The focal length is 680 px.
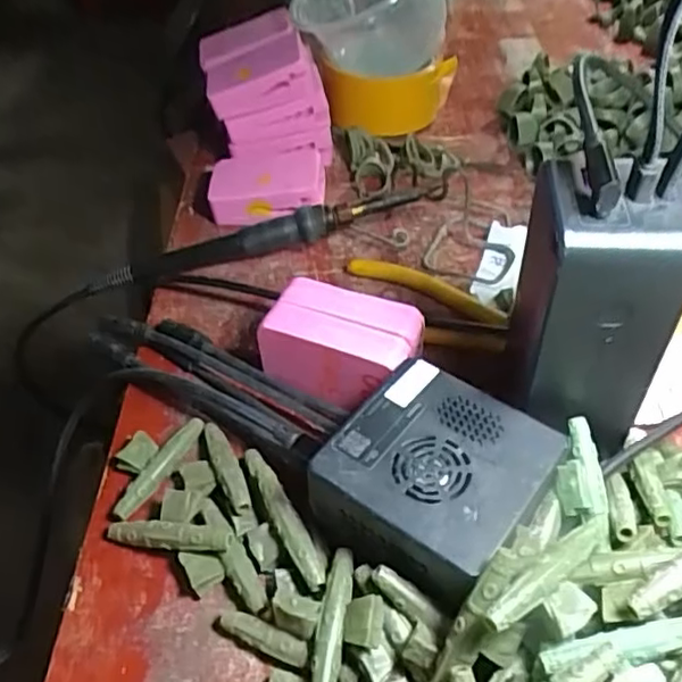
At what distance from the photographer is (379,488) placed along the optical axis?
25.0 cm

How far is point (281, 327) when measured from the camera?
30.9 centimetres

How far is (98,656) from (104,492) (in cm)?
7.1

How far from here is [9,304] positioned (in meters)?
1.487

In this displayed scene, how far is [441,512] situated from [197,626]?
0.107 meters

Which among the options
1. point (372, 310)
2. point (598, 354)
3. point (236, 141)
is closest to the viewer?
point (598, 354)

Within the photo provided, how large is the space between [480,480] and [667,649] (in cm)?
7.8

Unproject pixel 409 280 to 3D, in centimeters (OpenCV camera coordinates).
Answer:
(3.9, -3.5, 39.0)

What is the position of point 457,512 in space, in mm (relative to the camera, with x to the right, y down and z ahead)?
(41, 61, 242)

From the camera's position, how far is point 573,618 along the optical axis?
21.7 cm

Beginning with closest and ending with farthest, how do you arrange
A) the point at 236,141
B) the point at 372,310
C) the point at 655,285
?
1. the point at 655,285
2. the point at 372,310
3. the point at 236,141

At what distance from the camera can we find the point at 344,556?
0.263 metres

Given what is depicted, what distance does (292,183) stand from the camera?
1.361 ft

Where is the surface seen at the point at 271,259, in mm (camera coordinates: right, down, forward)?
(-42, -49, 410)

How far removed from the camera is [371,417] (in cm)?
27.1

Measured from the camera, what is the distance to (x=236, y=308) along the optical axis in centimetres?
38.4

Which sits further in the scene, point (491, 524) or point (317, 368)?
point (317, 368)

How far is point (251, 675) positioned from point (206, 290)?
21.0 centimetres

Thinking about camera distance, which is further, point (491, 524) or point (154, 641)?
point (154, 641)

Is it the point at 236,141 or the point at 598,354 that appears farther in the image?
the point at 236,141

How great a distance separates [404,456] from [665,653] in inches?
4.12

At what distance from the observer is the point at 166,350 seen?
35.5cm

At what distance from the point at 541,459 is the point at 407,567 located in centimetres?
6.4
